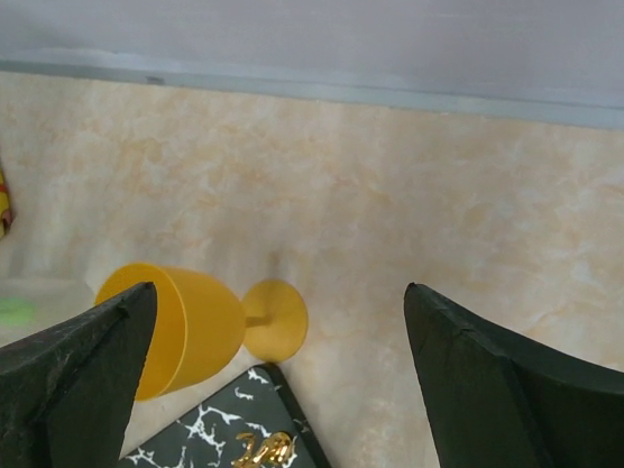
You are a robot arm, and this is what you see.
Q: Is the yellow goblet at pixel (192, 328) farther from the camera than pixel (376, 2), or is it the other way around?
A: pixel (376, 2)
Q: Is pixel (314, 248) farther from the camera than pixel (605, 141), or is it the other way around?
A: pixel (314, 248)
Q: Is pixel (79, 28) farther from the camera than pixel (528, 348), or is it the other way around?
A: pixel (79, 28)
Q: Is pixel (416, 335) farther from the camera than pixel (330, 358), or is it the other way around?
A: pixel (330, 358)
Q: Find the real distance, not the image one, between the yellow goblet at pixel (192, 328) and pixel (314, 248).
A: 0.172 m
